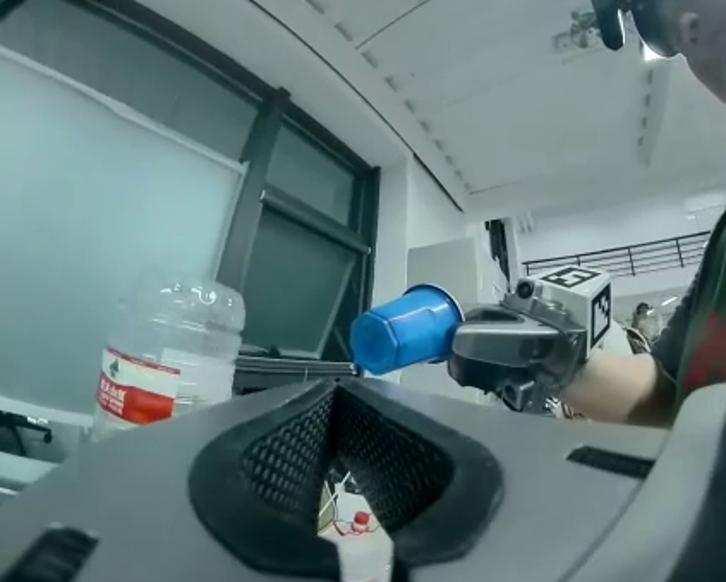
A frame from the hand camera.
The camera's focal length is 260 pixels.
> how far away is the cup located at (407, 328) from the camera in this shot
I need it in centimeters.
19.4
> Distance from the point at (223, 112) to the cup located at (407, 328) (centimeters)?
157.8
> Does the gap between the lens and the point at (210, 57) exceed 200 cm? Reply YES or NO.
NO
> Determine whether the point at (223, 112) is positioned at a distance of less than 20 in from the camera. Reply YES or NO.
NO
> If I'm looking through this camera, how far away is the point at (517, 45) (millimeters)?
1058
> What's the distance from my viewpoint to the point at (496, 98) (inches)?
58.4
